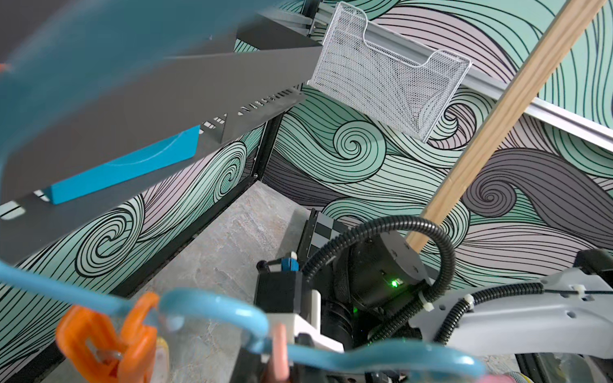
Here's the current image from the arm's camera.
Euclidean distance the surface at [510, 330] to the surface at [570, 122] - 19 inches
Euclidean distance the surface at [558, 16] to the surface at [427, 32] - 13 inches
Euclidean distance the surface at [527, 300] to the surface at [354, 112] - 20 inches
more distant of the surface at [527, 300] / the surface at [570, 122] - The surface at [570, 122]
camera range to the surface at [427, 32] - 24 inches
